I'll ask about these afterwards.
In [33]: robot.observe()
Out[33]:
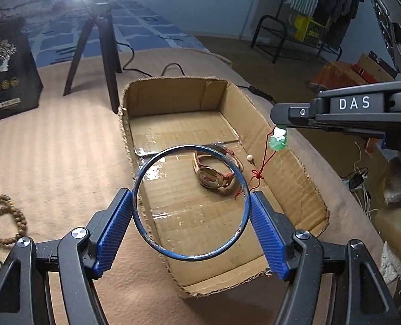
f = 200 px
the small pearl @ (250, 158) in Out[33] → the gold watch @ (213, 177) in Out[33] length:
8 centimetres
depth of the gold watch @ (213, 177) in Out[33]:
23 centimetres
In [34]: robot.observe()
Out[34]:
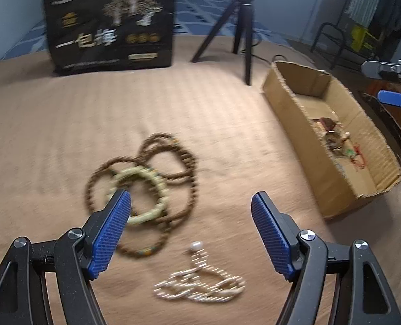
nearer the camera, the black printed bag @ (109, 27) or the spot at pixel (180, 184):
The spot at pixel (180, 184)
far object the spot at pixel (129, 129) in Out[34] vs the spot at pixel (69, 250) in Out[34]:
The spot at pixel (129, 129) in Out[34]
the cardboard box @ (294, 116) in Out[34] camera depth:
25 centimetres
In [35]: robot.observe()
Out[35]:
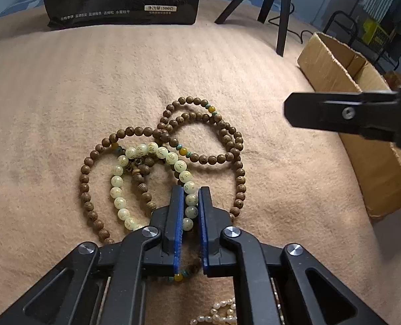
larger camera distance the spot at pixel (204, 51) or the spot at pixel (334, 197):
The spot at pixel (204, 51)
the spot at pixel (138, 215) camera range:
12 centimetres
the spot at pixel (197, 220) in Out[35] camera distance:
13 centimetres
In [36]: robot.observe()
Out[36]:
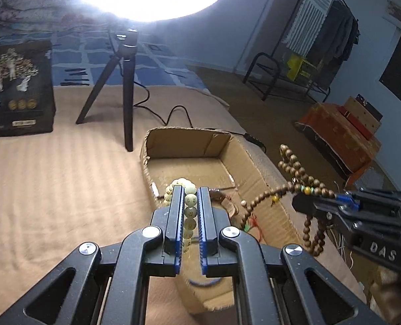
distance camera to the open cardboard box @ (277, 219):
29 centimetres
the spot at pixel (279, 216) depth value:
29 centimetres
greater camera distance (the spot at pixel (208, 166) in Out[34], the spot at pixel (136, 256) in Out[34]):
The spot at pixel (208, 166) in Out[34]
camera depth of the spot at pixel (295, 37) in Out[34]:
169 centimetres
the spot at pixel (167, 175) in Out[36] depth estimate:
33 centimetres
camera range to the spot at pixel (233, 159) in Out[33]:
26 centimetres
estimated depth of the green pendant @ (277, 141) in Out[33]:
16 centimetres
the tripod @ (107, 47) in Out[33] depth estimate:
25 centimetres
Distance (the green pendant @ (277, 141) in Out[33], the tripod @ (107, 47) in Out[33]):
27 centimetres
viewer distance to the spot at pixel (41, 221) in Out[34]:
16 centimetres
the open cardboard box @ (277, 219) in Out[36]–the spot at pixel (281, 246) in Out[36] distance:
4 centimetres
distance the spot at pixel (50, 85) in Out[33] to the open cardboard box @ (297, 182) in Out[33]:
46 centimetres
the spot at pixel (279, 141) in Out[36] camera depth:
133 centimetres
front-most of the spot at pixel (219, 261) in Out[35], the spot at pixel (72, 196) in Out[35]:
The spot at pixel (219, 261) in Out[35]
